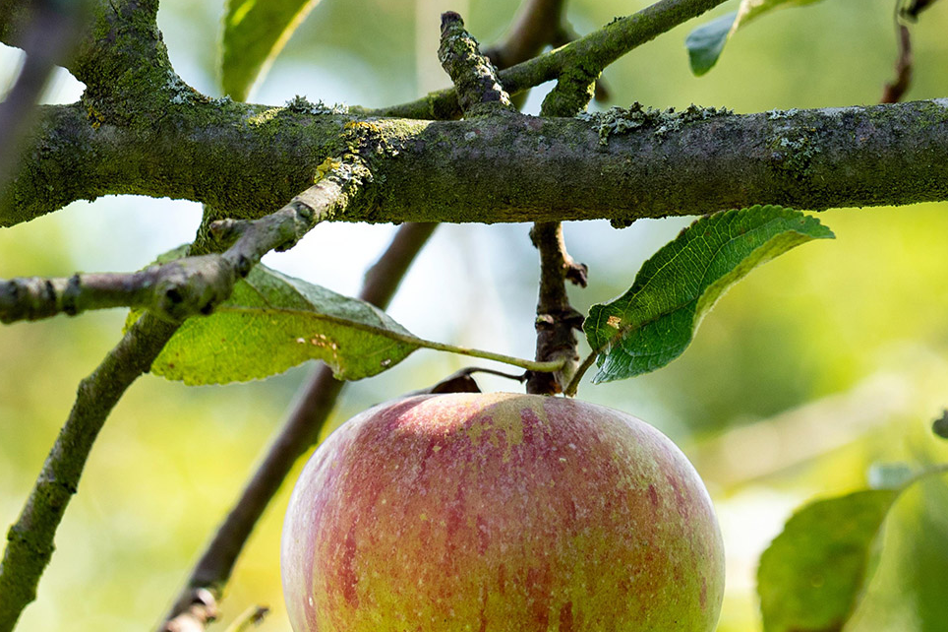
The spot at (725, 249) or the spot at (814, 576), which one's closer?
The spot at (725, 249)
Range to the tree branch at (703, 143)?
12.4 in
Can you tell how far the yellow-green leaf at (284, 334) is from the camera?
13.4 in
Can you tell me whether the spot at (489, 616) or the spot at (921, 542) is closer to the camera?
The spot at (921, 542)
